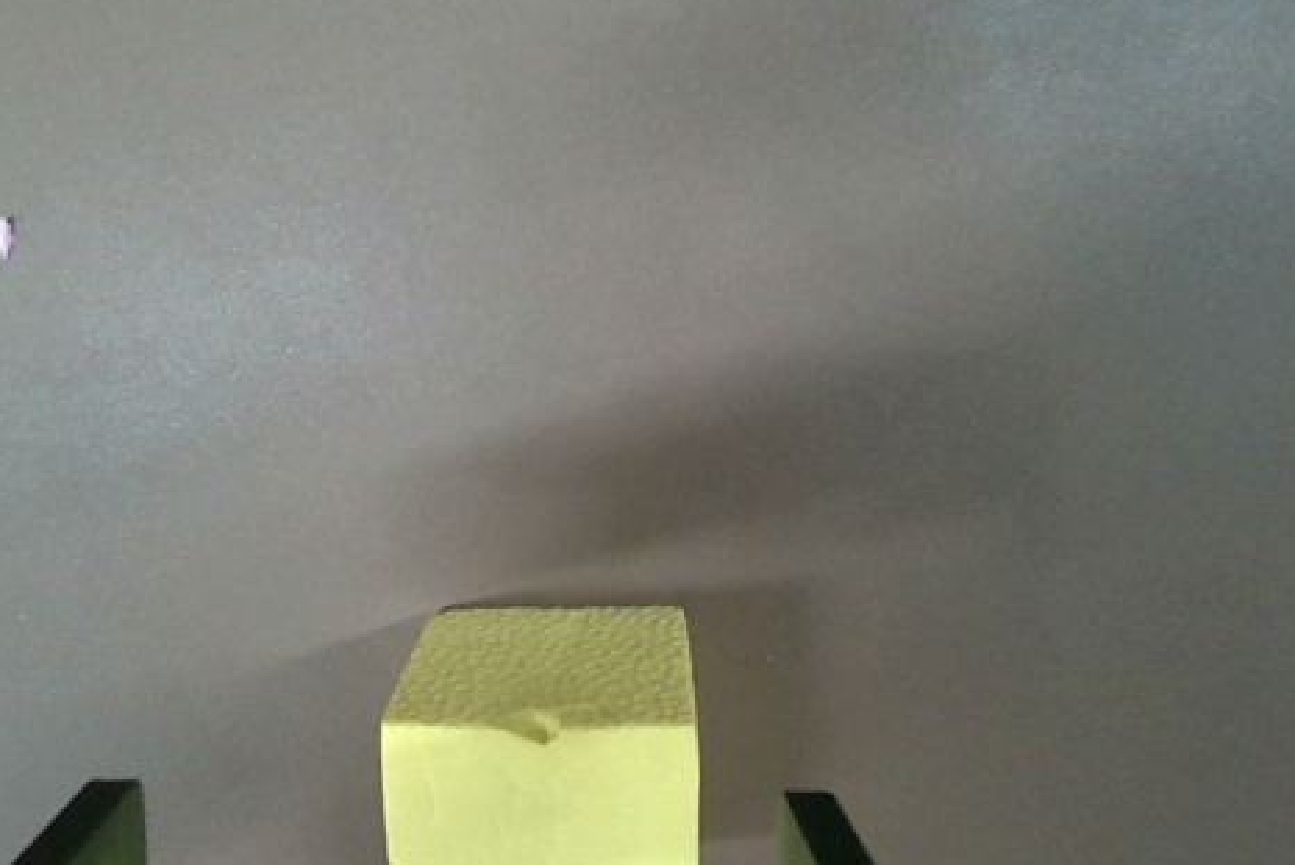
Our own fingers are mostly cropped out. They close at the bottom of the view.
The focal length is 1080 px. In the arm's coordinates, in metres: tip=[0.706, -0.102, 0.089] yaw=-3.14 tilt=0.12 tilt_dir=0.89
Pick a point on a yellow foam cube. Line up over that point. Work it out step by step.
Yellow foam cube: at (537, 730)
Spot straight below the gripper: (489, 740)
Error right in the picture ~ 0.009 m
Error up in the picture ~ 0.001 m
Picture right, in the arm's axes = (cos(yaw), sin(yaw)) = (cos(-3.14), sin(-3.14)) = (-1.000, -0.002)
Picture up, in the arm's axes = (-sin(yaw), cos(yaw)) = (0.002, -1.000)
Move = error right * picture right + error up * picture up = 0.009 * (-1.000, -0.002) + 0.001 * (0.002, -1.000) = (-0.009, -0.001) m
Target = tip + move = (0.706, -0.102) + (-0.009, -0.001) = (0.697, -0.103) m
Length of the move = sqrt((-0.009)**2 + (-0.001)**2) = 0.009 m
Lined up already (within 0.02 m)? 0.009 < 0.02, so yes
